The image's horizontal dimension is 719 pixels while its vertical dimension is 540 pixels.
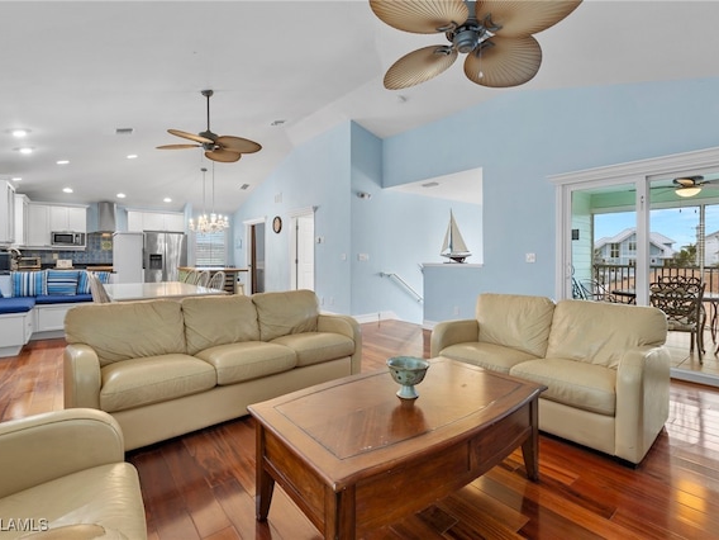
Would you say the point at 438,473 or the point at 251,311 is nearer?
the point at 438,473

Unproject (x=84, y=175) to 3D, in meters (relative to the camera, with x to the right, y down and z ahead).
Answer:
(-5.30, -1.82, 7.34)

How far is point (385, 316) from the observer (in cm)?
687

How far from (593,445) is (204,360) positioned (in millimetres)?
2495

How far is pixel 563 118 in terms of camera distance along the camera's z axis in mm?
4350

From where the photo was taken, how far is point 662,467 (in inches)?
81.1

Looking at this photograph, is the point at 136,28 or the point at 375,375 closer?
the point at 375,375

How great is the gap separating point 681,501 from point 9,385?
194 inches

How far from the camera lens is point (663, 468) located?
6.72 feet

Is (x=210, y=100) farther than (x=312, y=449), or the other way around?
(x=210, y=100)

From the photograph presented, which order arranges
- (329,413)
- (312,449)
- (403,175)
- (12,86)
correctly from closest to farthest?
(312,449)
(329,413)
(12,86)
(403,175)

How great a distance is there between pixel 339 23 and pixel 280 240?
5268mm

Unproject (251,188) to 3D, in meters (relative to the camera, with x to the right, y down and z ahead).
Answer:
(-2.65, -2.00, 9.28)

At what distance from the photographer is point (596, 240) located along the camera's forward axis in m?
4.28

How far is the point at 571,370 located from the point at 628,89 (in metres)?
3.26

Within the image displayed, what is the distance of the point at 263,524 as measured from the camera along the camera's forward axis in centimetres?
166

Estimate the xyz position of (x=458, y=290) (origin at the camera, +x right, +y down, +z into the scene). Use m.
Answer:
(1.49, 0.31, 5.59)

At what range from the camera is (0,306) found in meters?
4.33

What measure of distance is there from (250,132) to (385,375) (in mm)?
5618

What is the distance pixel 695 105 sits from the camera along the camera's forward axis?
3.45 meters

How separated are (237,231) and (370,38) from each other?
7594mm

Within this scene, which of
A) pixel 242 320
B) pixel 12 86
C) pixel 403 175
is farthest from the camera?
pixel 403 175

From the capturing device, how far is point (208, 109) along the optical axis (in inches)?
187
